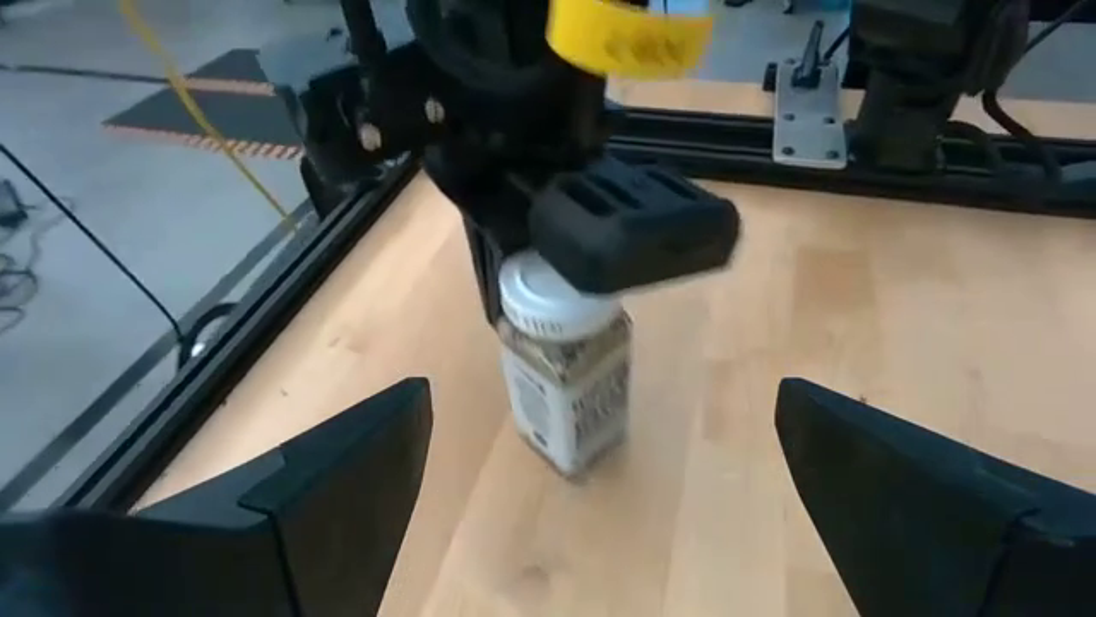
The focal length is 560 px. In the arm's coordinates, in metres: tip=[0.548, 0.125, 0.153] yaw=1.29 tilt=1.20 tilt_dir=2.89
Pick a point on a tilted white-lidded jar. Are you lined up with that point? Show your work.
Tilted white-lidded jar: pixel (565, 381)
Where the gripper would land if lowered vertically: below the image
Offset right in the image ≈ -0.010 m
Offset up in the image ≈ 0.074 m
Image right, in the arm's axes = (cos(yaw), sin(yaw)) = (cos(1.29), sin(1.29)) = (0.277, 0.961)
Image up, in the arm's axes = (-sin(yaw), cos(yaw)) = (-0.961, 0.277)
Move = offset right × image right + offset up × image up = -0.010 × (0.277, 0.961) + 0.074 × (-0.961, 0.277) = (-0.074, 0.011) m
Target = tip + move = (0.548, 0.125) + (-0.074, 0.011) = (0.474, 0.136) m
Distance to move = √((-0.074)² + 0.011²) = 0.075 m
Lined up (within 0.02 m)? 0.075 ≥ 0.02, so no
